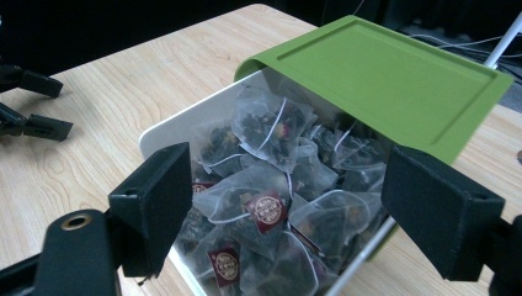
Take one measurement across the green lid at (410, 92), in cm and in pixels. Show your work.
Actual size ~ 13.6 cm
Endpoints: (286, 43), (480, 120)
Apparent size = sqrt((480 - 286)**2 + (120 - 43)**2) = 209 px
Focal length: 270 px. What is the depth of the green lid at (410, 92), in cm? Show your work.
Distance from the camera = focal length * actual size / apparent size = 270 * 13.6 / 209 = 17.6 cm
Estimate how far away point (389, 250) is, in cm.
23.0
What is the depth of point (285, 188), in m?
0.157
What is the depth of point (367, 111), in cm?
16.0
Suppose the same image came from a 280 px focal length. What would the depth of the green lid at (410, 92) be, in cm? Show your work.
Distance from the camera = focal length * actual size / apparent size = 280 * 13.6 / 209 = 18.2 cm
